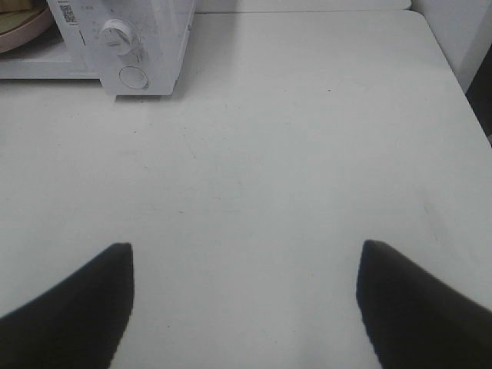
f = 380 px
- How wide is the round button seen at [132, 77], so I know how far to open the claw? Reply in plain English.
- The round button seen at [132, 77] has a width of 0.036 metres.
- Of the two, the knob seen at [117, 34] and the round button seen at [132, 77], which one is farther back? Reply in plain English.
- Given the knob seen at [117, 34] and the round button seen at [132, 77], the farther one from the lens is the round button.
